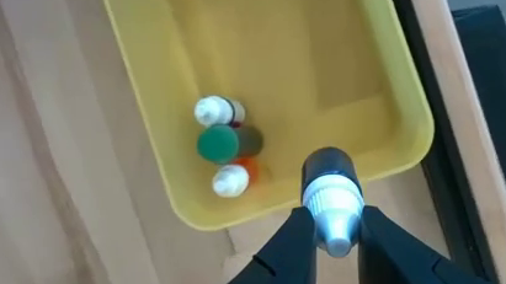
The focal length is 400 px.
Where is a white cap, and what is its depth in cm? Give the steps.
Pixel: (232, 180)
Edge pixels: (213, 181), (248, 181)
Size in pixels = 248 - 213 = 35 px
Real size ~ 1.8 cm
Distance from the camera = focal length * real size / size in pixels = 400 * 1.8 / 35 = 20.6 cm
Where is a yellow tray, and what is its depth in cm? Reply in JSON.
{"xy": [276, 36], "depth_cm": 24.6}
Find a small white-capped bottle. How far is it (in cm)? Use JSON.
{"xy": [218, 110], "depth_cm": 20.9}
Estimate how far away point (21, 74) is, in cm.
26.7
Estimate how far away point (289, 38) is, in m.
0.245
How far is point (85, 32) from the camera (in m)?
0.260
